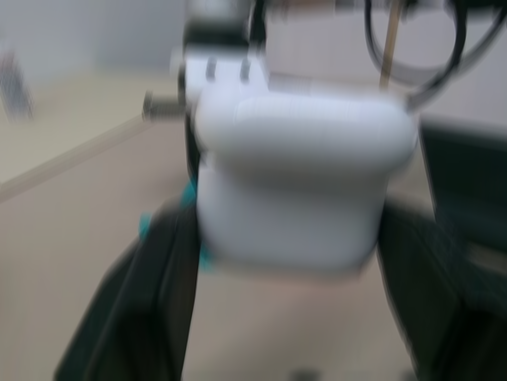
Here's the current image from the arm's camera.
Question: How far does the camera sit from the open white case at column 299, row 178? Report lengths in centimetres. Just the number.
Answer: 7.7

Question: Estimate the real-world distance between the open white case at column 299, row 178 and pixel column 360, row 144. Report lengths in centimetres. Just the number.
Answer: 1.5

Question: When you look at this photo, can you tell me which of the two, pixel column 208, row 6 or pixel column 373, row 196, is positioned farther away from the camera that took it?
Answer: pixel column 208, row 6

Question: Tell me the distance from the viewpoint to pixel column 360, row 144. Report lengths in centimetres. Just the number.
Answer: 6.9

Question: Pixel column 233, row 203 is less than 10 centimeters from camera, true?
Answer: yes

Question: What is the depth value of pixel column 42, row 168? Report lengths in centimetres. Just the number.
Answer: 35.8

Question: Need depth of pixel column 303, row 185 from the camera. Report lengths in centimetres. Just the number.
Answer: 8.3

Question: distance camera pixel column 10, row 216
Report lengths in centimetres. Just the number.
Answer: 28.2

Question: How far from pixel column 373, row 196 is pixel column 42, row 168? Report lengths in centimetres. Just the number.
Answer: 37.6

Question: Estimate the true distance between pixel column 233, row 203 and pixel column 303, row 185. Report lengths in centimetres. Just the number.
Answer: 1.8

